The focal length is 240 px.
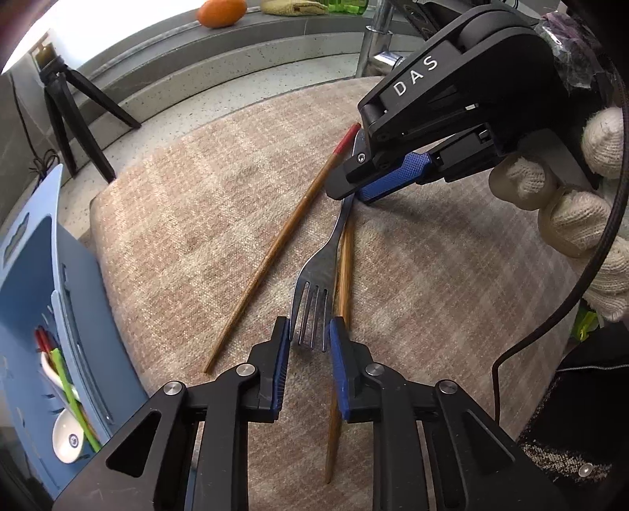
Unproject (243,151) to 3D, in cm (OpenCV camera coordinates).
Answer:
(-5.3, -8.7, 17.1)

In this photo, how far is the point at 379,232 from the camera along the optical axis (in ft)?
0.509

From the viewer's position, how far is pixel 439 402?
0.194 feet

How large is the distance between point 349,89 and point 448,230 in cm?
18.1

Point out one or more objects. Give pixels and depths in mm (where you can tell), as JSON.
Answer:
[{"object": "metal fork", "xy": [323, 271], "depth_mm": 143}, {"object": "white spoon", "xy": [66, 440]}, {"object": "plaid cloth", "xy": [188, 212], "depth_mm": 150}, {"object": "blue utensil basket", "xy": [48, 298]}, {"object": "black tripod", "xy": [70, 118]}]

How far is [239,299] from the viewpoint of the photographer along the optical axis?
135 millimetres

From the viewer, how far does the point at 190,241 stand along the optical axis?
144 millimetres

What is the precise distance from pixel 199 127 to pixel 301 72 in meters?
0.185

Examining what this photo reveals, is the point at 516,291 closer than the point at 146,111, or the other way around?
the point at 516,291

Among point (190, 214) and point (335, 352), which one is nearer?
point (335, 352)

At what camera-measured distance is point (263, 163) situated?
0.167 m

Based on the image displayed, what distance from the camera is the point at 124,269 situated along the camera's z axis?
13.3 centimetres

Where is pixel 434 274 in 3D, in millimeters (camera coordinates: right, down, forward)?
(85, 9, 149)

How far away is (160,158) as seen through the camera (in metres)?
0.163

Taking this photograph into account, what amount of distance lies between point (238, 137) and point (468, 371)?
252mm

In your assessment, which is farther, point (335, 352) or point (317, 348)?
point (317, 348)

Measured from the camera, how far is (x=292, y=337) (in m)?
0.128

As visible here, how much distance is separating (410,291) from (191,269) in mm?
139
